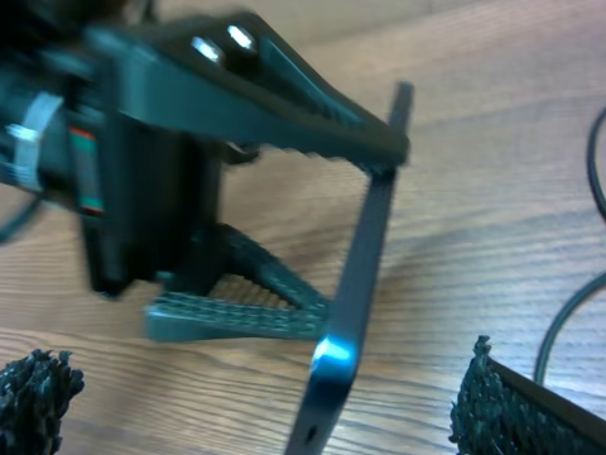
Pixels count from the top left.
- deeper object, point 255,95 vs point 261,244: point 261,244
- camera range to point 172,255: 18 cm
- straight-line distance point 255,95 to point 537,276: 25 cm
